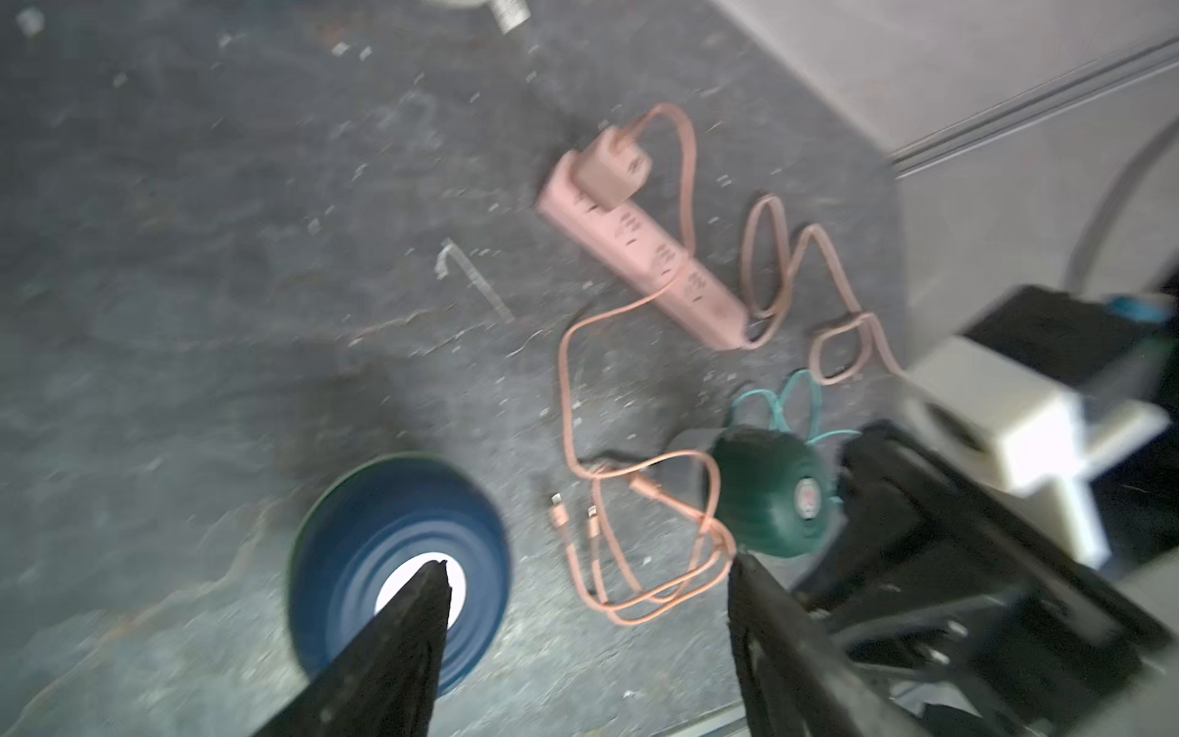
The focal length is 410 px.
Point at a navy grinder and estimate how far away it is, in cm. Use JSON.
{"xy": [357, 530], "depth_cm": 14.6}
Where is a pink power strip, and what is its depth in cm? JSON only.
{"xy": [644, 254], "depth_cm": 34.5}
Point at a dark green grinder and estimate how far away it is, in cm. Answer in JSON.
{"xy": [766, 491], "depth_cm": 28.1}
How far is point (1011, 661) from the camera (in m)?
0.14
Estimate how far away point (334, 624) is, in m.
0.14
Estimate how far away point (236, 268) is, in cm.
22.3
